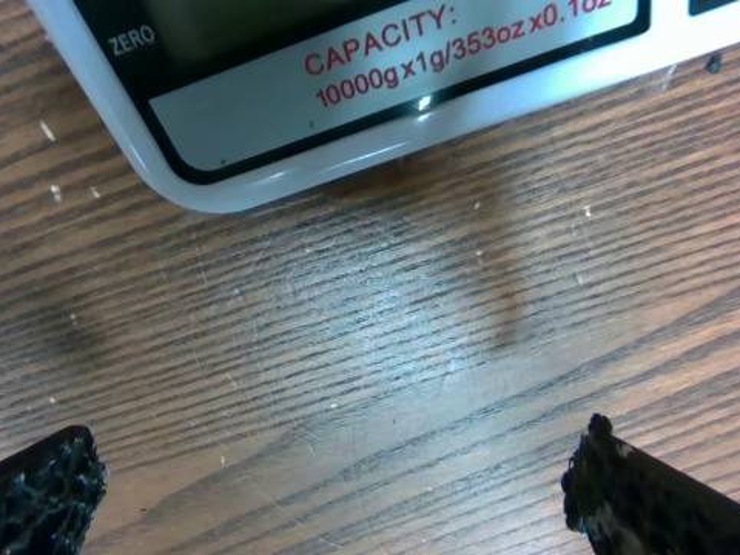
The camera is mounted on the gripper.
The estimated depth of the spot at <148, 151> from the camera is 69 mm.
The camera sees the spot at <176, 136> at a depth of 68 mm.
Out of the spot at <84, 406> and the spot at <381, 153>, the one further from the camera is the spot at <84, 406>.
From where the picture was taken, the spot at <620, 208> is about 99 mm away.
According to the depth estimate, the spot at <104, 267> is 94 mm from the camera.
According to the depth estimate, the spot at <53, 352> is 103 mm from the camera.
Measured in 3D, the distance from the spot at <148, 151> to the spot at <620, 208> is 85 mm.
